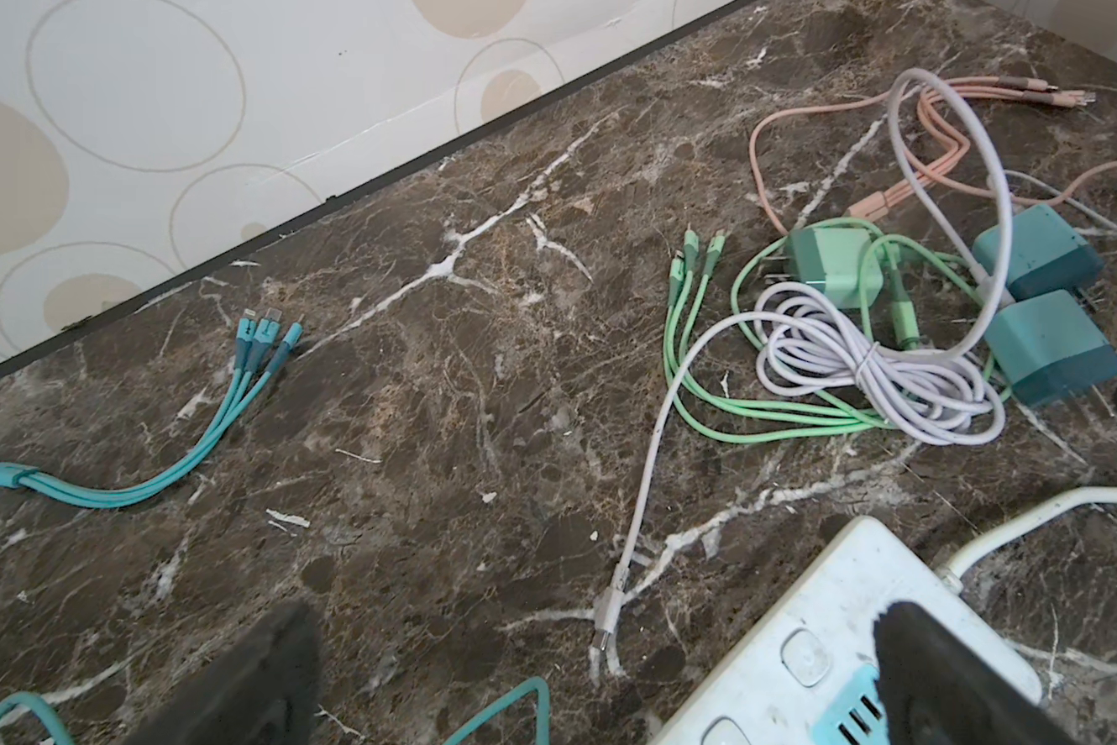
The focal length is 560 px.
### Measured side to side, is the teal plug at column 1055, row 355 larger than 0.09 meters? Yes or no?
no

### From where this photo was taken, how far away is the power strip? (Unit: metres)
0.198

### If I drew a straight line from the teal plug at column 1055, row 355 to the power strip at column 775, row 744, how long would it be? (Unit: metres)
0.212

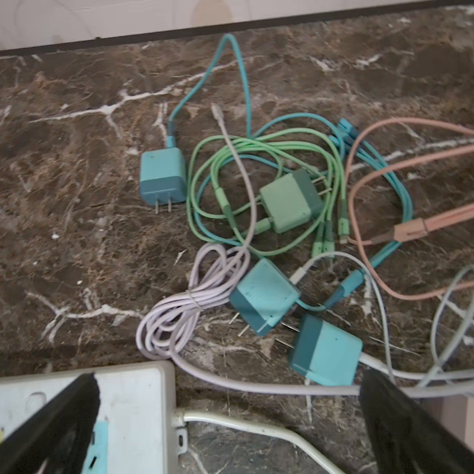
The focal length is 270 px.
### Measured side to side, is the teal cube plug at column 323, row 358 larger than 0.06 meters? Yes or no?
no

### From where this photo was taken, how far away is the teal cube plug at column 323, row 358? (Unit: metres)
0.197

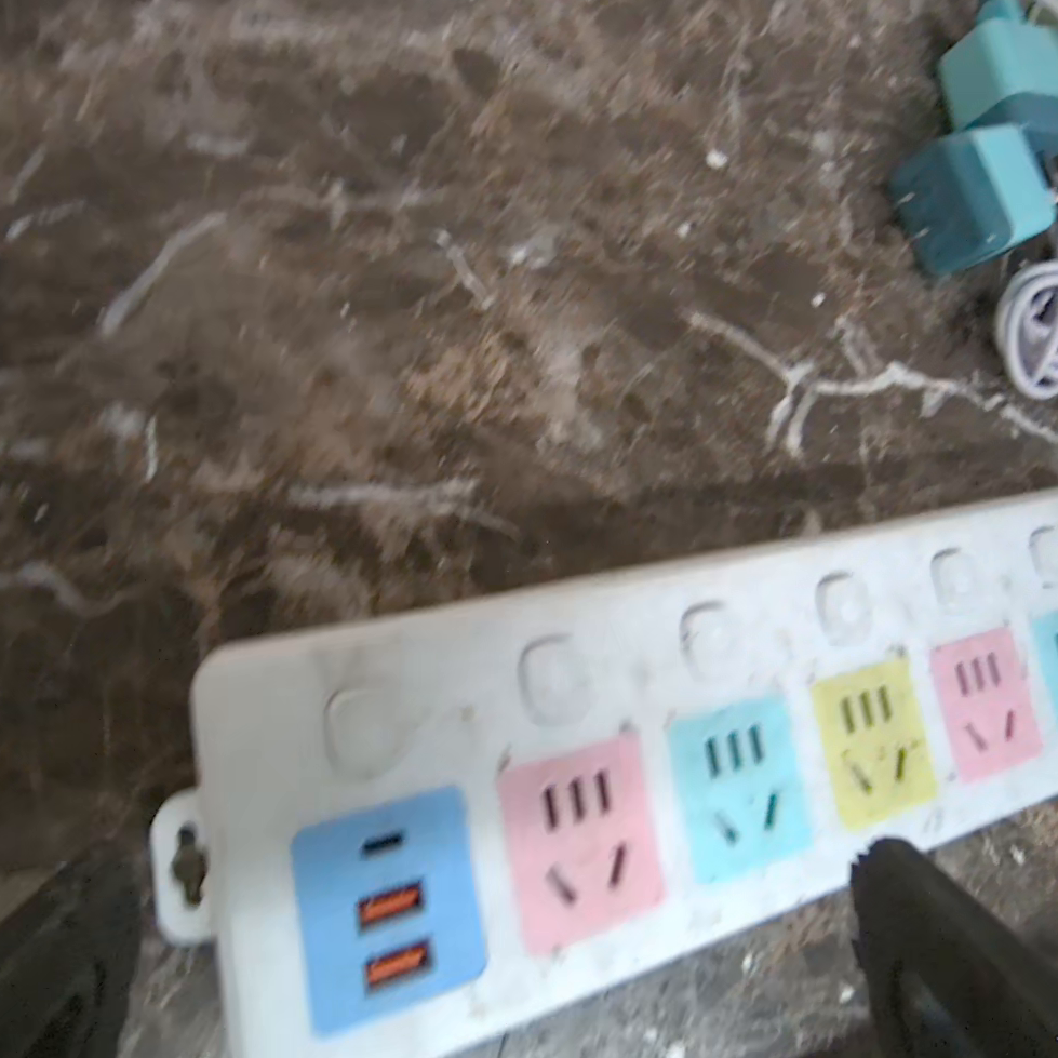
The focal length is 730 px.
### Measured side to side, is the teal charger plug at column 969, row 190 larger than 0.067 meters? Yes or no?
no

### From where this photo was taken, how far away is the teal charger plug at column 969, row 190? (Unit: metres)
0.249

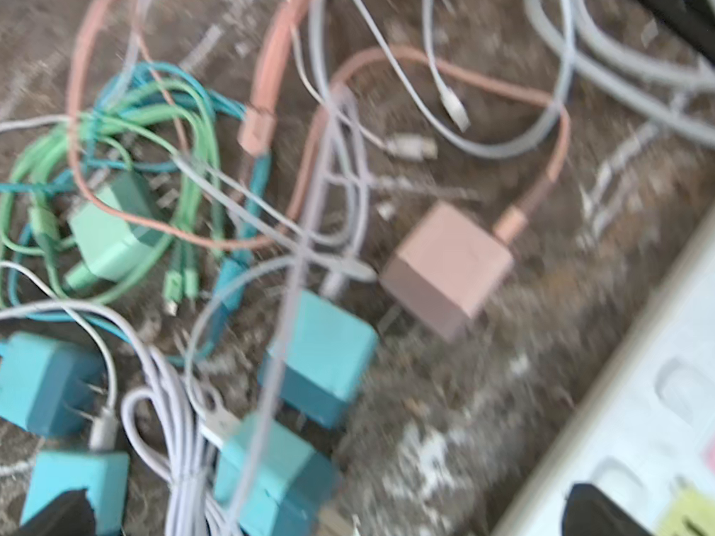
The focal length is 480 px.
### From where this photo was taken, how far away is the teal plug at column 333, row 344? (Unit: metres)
0.210

